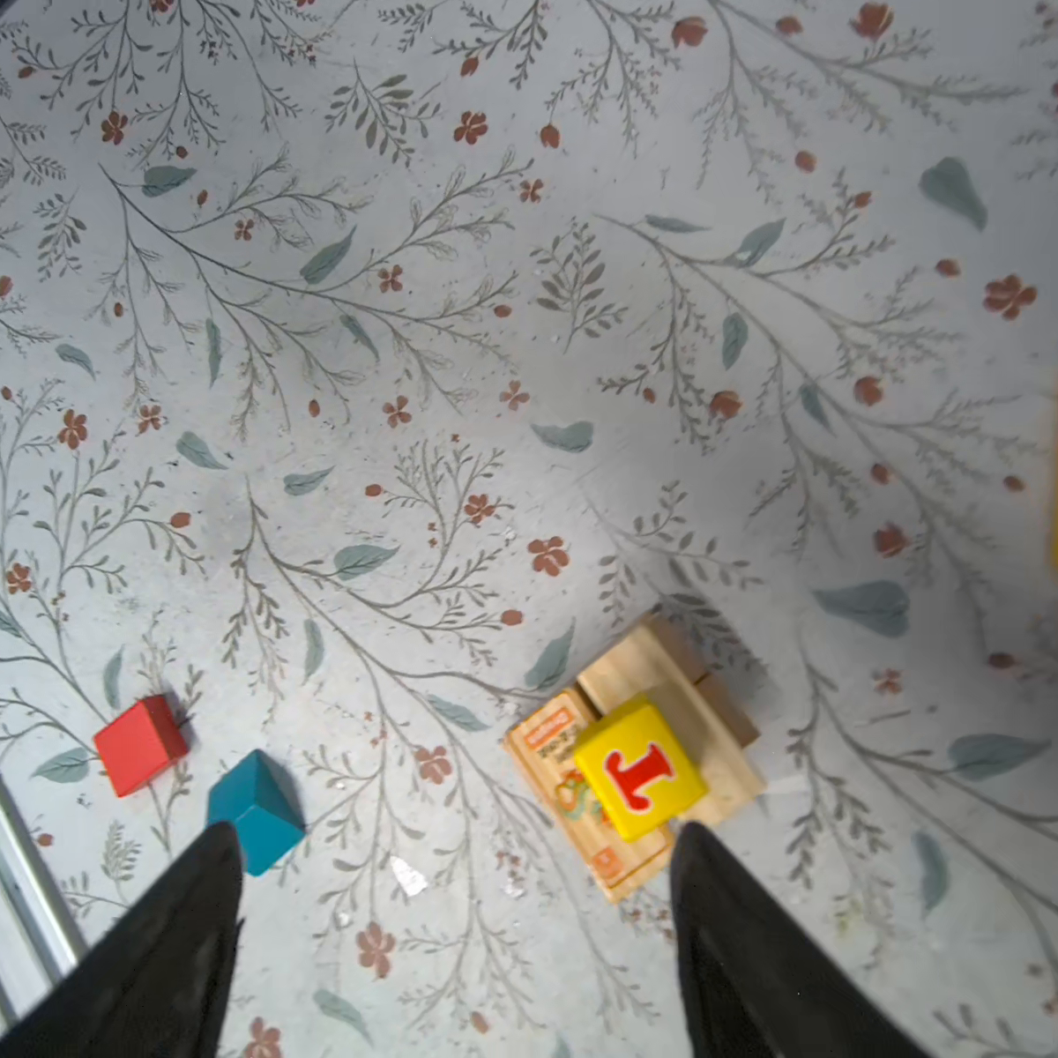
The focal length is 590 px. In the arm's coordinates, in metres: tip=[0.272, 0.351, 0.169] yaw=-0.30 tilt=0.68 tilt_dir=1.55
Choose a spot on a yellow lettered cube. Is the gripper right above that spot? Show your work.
Yellow lettered cube: at (640, 765)
Spot straight below the gripper: (523, 737)
Offset right in the image ~ 0.037 m
Offset up in the image ~ -0.003 m
Image right, in the arm's axes = (cos(yaw), sin(yaw)) = (cos(-0.30), sin(-0.30)) = (0.955, -0.296)
Image up, in the arm's axes = (-sin(yaw), cos(yaw)) = (0.296, 0.955)
Move = offset right * image right + offset up * image up = 0.037 * (0.955, -0.296) + (-0.003) * (0.296, 0.955) = (0.034, -0.014) m
New position = tip + move = (0.272, 0.351) + (0.034, -0.014) = (0.306, 0.337) m
Length of the move = sqrt(0.034**2 + (-0.014)**2) = 0.037 m
Lined up (within 0.02 m)? 0.037 >= 0.02, so no
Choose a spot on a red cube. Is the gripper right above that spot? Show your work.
Red cube: at (140, 743)
Spot straight below the gripper: (523, 737)
Offset right in the image ~ -0.174 m
Offset up in the image ~ -0.012 m
Image right, in the arm's axes = (cos(yaw), sin(yaw)) = (cos(-0.30), sin(-0.30)) = (0.955, -0.296)
Image up, in the arm's axes = (-sin(yaw), cos(yaw)) = (0.296, 0.955)
Move = offset right * image right + offset up * image up = -0.174 * (0.955, -0.296) + (-0.012) * (0.296, 0.955) = (-0.170, 0.040) m
New position = tip + move = (0.272, 0.351) + (-0.170, 0.040) = (0.102, 0.391) m
Length of the move = sqrt((-0.170)**2 + 0.040**2) = 0.175 m
Lined up (within 0.02 m)? 0.175 >= 0.02, so no
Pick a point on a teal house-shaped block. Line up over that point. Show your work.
Teal house-shaped block: at (255, 812)
Spot straight below the gripper: (523, 737)
Offset right in the image ~ -0.115 m
Offset up in the image ~ -0.035 m
Image right, in the arm's axes = (cos(yaw), sin(yaw)) = (cos(-0.30), sin(-0.30)) = (0.955, -0.296)
Image up, in the arm's axes = (-sin(yaw), cos(yaw)) = (0.296, 0.955)
Move = offset right * image right + offset up * image up = -0.115 * (0.955, -0.296) + (-0.035) * (0.296, 0.955) = (-0.120, 0.001) m
New position = tip + move = (0.272, 0.351) + (-0.120, 0.001) = (0.152, 0.352) m
Length of the move = sqrt((-0.120)**2 + 0.001**2) = 0.120 m
Lined up to begin with (within 0.02 m)? 0.120 >= 0.02, so no
